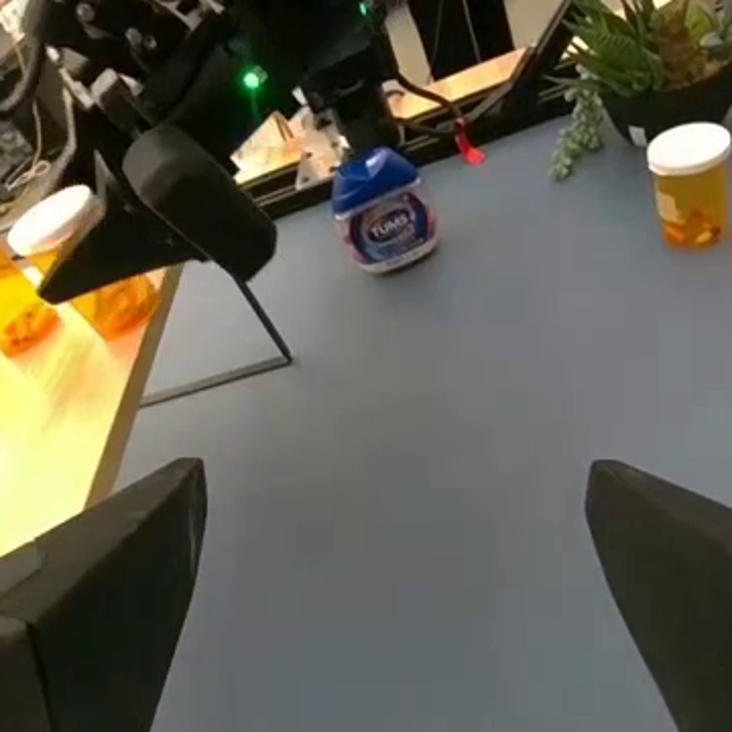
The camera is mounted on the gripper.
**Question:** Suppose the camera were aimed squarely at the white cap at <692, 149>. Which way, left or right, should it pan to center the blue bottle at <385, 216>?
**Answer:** left

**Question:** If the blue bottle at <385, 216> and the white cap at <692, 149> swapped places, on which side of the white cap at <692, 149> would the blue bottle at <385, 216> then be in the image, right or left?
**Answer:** right

